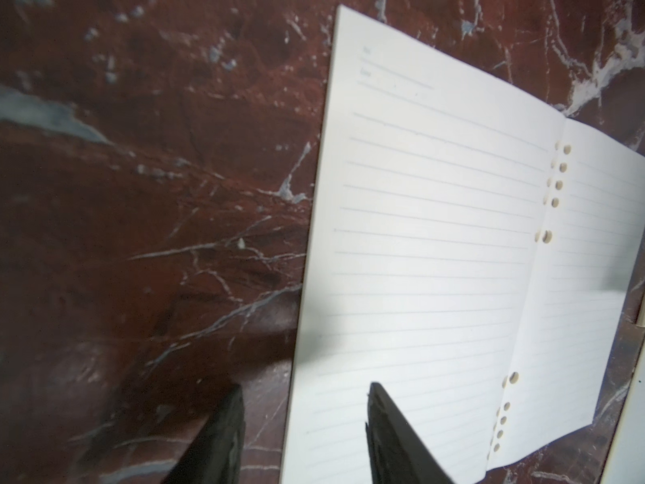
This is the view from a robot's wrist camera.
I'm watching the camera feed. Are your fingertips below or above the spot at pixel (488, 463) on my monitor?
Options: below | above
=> above
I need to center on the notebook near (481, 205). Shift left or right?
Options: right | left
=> right
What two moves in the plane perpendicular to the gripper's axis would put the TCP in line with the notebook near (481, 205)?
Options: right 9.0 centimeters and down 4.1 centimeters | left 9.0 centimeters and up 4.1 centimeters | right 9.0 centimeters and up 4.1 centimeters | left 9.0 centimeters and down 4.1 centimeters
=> right 9.0 centimeters and up 4.1 centimeters
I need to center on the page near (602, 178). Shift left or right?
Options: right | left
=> right
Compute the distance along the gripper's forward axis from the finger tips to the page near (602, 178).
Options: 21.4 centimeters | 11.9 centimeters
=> 11.9 centimeters
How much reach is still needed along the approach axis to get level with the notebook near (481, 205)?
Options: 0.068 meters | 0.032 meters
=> 0.068 meters
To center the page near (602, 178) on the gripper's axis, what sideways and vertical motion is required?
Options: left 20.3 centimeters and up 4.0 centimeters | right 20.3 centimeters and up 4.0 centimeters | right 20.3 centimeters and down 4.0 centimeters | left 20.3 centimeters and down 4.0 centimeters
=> right 20.3 centimeters and up 4.0 centimeters
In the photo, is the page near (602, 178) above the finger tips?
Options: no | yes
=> yes
